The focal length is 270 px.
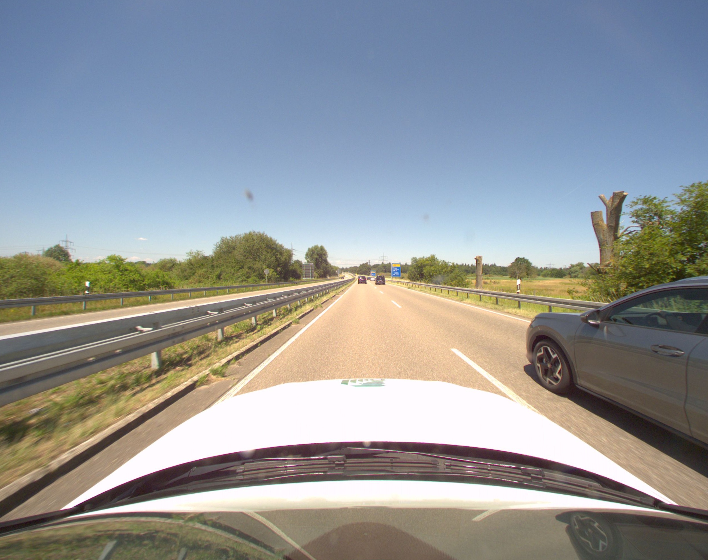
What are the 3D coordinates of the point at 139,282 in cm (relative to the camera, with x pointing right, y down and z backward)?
(-1598, 20, -2067)

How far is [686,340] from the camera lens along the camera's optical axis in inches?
81.1

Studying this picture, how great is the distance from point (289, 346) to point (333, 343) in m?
0.98

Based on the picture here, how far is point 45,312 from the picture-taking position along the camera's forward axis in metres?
12.8

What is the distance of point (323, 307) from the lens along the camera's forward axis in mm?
14318

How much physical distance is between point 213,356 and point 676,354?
601 cm

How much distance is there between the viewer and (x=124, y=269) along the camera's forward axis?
20.4 metres

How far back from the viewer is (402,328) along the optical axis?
804 cm

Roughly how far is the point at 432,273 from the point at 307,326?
38525mm

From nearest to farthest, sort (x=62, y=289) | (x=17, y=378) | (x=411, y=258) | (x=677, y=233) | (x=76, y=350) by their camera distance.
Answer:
(x=17, y=378)
(x=76, y=350)
(x=677, y=233)
(x=62, y=289)
(x=411, y=258)

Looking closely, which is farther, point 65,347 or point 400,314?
point 400,314

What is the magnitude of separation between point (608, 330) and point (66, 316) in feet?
57.0

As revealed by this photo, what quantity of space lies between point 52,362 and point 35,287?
1695cm

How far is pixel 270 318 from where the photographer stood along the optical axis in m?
9.57

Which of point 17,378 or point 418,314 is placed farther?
point 418,314

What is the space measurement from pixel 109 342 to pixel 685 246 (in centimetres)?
1726

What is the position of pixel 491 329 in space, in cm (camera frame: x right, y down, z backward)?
(394, 139, -777)

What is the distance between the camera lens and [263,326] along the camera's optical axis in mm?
8058

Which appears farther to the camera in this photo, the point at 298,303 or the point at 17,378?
the point at 298,303

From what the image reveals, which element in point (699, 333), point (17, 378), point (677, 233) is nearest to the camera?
point (699, 333)

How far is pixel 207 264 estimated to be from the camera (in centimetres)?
4783

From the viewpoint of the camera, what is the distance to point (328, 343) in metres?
6.33

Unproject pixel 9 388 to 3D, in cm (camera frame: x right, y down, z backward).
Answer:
(-295, 91, -242)
